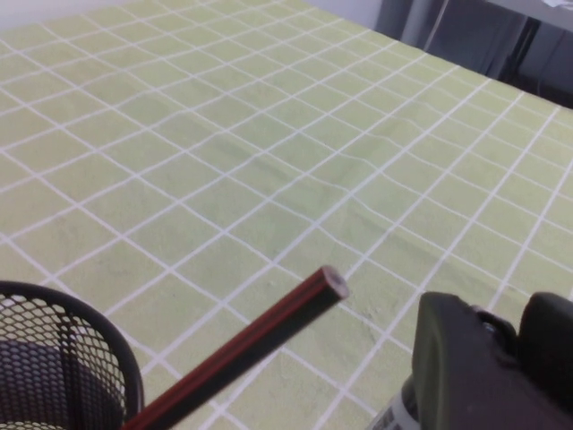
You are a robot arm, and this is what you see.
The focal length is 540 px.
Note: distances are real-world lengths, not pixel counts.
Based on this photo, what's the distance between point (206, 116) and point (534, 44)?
~85.2 in
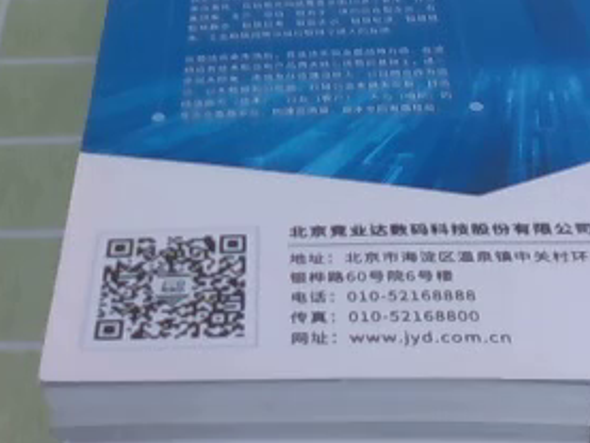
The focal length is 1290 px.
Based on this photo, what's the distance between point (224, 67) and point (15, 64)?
~4.9 in
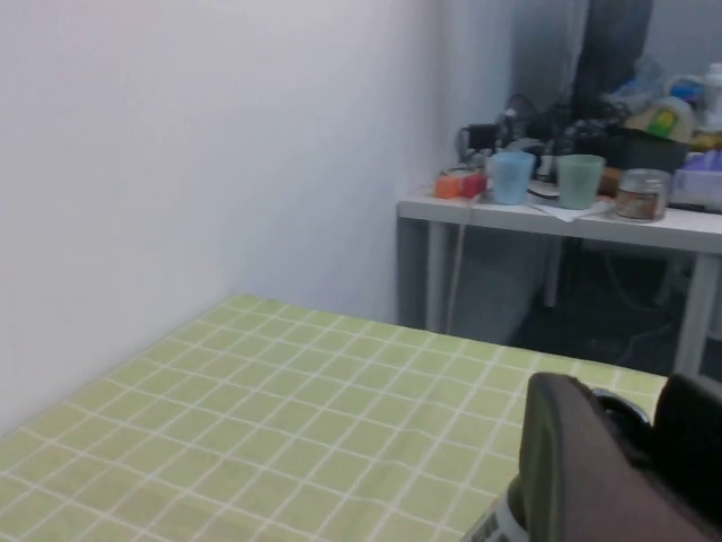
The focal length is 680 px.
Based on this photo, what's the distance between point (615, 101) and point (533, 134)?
~7.0 in
